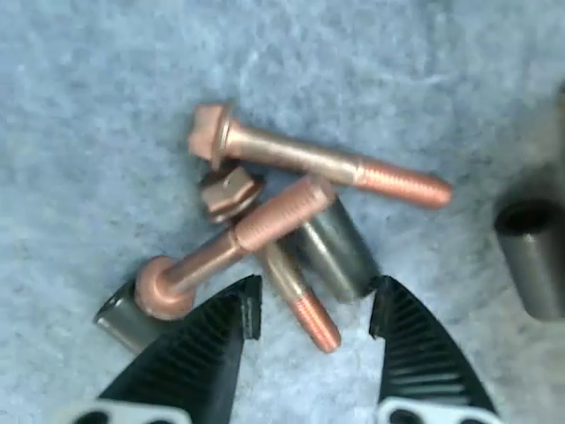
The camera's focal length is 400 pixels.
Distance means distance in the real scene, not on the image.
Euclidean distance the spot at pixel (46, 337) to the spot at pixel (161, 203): 8 cm
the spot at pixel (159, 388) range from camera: 8 cm
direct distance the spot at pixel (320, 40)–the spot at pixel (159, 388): 9 cm
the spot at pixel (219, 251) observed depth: 11 cm
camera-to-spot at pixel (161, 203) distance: 13 cm
